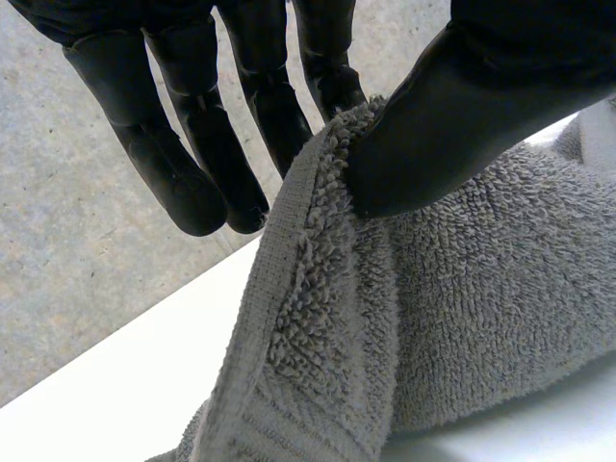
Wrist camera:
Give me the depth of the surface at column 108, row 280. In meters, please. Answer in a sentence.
Along the camera's viewing axis, the surface at column 108, row 280 is 0.617 meters out.
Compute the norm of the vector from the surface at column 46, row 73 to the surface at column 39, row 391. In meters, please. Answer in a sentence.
A string stretched from the surface at column 46, row 73 to the surface at column 39, row 391 would measure 0.470 meters.
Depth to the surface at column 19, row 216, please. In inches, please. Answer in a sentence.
From the viewpoint of this photo, the surface at column 19, row 216 is 21.9 inches away.
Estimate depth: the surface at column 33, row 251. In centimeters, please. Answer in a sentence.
The range from the camera to the surface at column 33, row 251 is 56.8 centimeters.
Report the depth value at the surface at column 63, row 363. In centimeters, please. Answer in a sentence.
Along the camera's viewing axis, the surface at column 63, row 363 is 59.4 centimeters out.
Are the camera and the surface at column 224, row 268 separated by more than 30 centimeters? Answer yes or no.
yes
